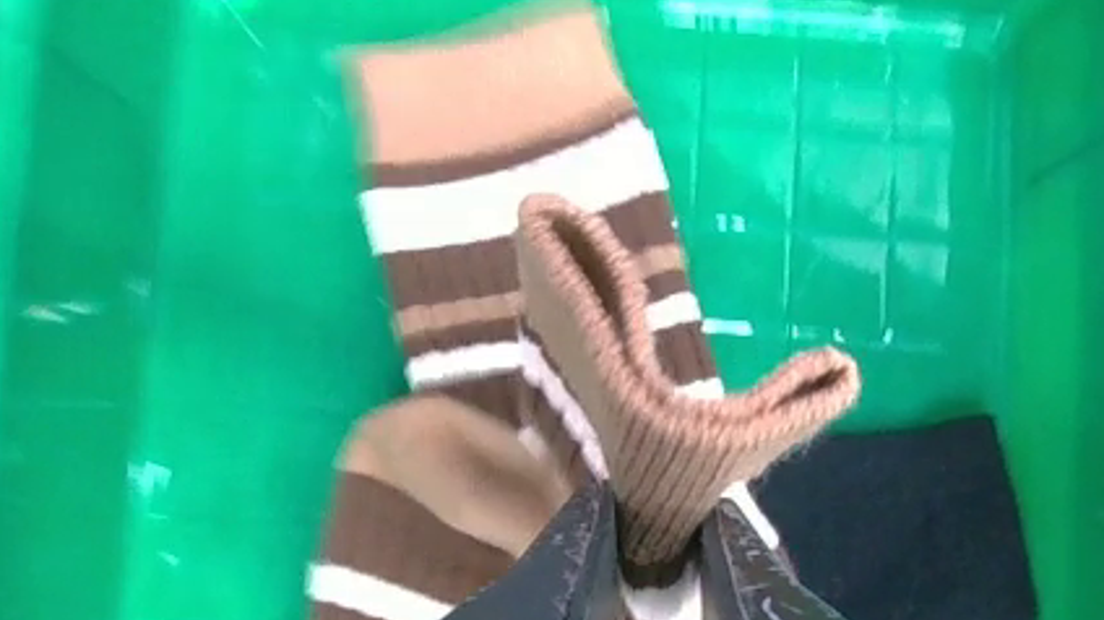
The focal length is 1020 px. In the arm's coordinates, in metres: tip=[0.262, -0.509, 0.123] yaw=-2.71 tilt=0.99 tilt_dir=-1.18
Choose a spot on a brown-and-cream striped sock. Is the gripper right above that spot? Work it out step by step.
Brown-and-cream striped sock: pixel (496, 274)
Going straight down, the gripper lands at: (665, 518)
Gap right in the picture ≈ -0.036 m
Gap up in the picture ≈ 0.058 m
Picture right, in the arm's axes = (cos(yaw), sin(yaw)) = (cos(-2.71), sin(-2.71)) = (-0.908, -0.418)
Picture up, in the arm's axes = (-sin(yaw), cos(yaw)) = (0.418, -0.908)
Move = gap right * picture right + gap up * picture up = -0.036 * (-0.908, -0.418) + 0.058 * (0.418, -0.908) = (0.057, -0.038) m
Target = tip + move = (0.262, -0.509) + (0.057, -0.038) = (0.319, -0.547) m
Length of the move = sqrt(0.057^2 + (-0.038)^2) = 0.069 m
Lined up (within 0.02 m)? 0.069 >= 0.02, so no
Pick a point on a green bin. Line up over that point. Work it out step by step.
Green bin: pixel (1066, 274)
Going straight down, the gripper lands at: (665, 518)
Gap right in the picture ≈ 0.097 m
Gap up in the picture ≈ 0.058 m
Picture right, in the arm's axes = (cos(yaw), sin(yaw)) = (cos(-2.71), sin(-2.71)) = (-0.908, -0.418)
Picture up, in the arm's axes = (-sin(yaw), cos(yaw)) = (0.418, -0.908)
Move = gap right * picture right + gap up * picture up = 0.097 * (-0.908, -0.418) + 0.058 * (0.418, -0.908) = (-0.064, -0.093) m
Target = tip + move = (0.262, -0.509) + (-0.064, -0.093) = (0.198, -0.602) m
Length of the move = sqrt((-0.064)^2 + (-0.093)^2) = 0.113 m
Lined up before the move (within 0.02 m)? 0.113 >= 0.02, so no
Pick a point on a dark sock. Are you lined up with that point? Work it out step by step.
Dark sock: pixel (910, 537)
Going straight down, the gripper lands at: (665, 518)
Gap right in the picture ≈ 0.066 m
Gap up in the picture ≈ -0.004 m
Picture right, in the arm's axes = (cos(yaw), sin(yaw)) = (cos(-2.71), sin(-2.71)) = (-0.908, -0.418)
Picture up, in the arm's axes = (-sin(yaw), cos(yaw)) = (0.418, -0.908)
Move = gap right * picture right + gap up * picture up = 0.066 * (-0.908, -0.418) + (-0.004) * (0.418, -0.908) = (-0.062, -0.024) m
Target = tip + move = (0.262, -0.509) + (-0.062, -0.024) = (0.200, -0.533) m
Length of the move = sqrt((-0.062)^2 + (-0.024)^2) = 0.066 m
Lined up (within 0.02 m)? 0.066 >= 0.02, so no
